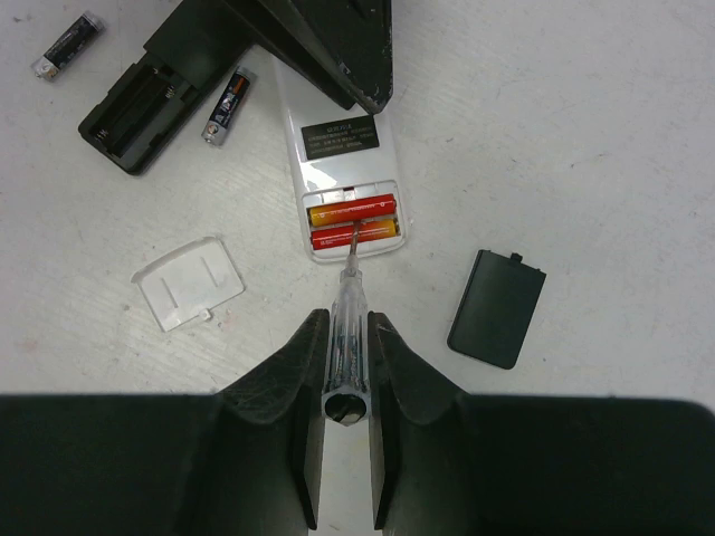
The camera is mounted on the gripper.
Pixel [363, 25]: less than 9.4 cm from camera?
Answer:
no
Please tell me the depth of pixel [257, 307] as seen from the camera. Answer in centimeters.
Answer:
23.1 cm
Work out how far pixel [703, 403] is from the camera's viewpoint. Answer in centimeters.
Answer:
24.2 cm
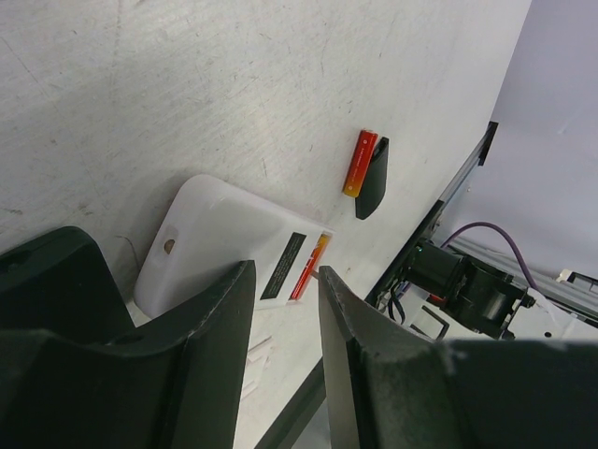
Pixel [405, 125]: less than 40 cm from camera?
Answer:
yes
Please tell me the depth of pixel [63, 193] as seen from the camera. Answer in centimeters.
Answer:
9.8 cm
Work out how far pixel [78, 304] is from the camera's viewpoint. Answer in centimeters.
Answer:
10.2 cm
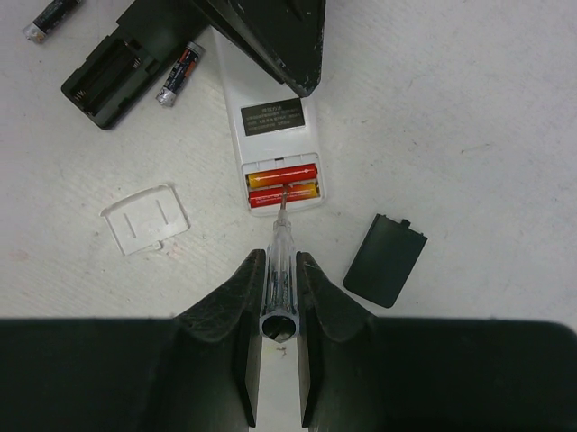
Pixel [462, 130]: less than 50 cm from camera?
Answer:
yes
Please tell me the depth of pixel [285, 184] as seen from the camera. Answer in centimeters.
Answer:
22.2 cm
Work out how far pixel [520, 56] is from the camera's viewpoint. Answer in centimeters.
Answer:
23.7 cm
